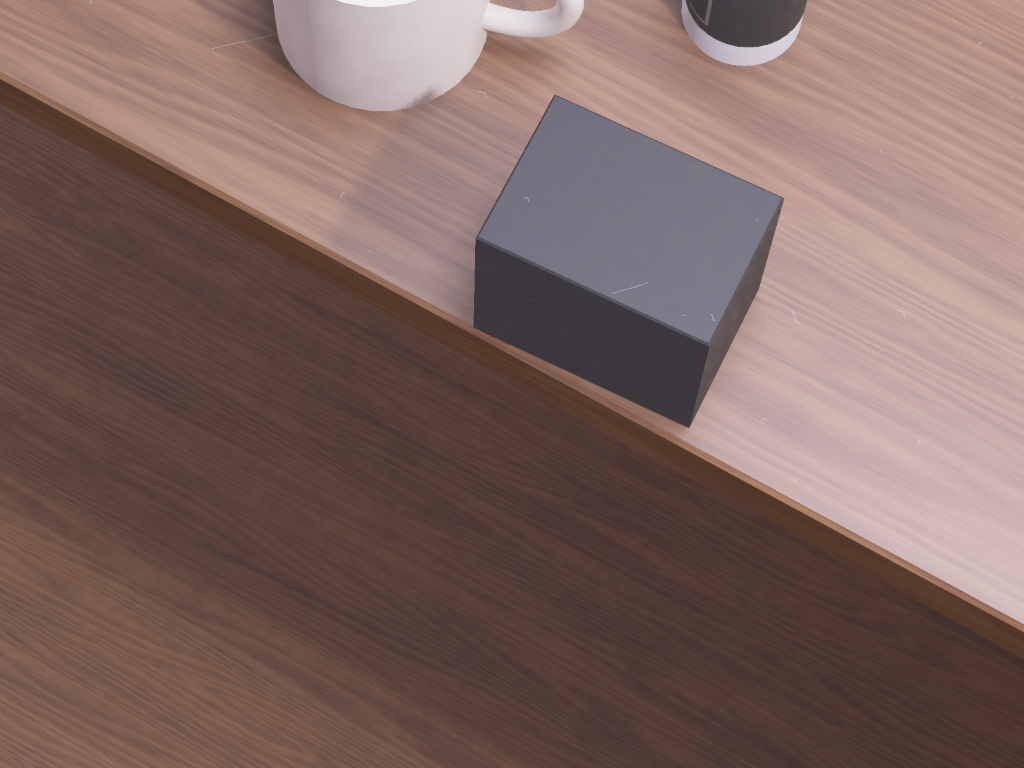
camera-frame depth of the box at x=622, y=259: 89.9 cm
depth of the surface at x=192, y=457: 169.2 cm
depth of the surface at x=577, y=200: 90.7 cm
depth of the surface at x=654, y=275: 89.7 cm
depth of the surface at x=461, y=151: 100.3 cm
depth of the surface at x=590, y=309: 90.9 cm
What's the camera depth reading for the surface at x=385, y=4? 93.2 cm
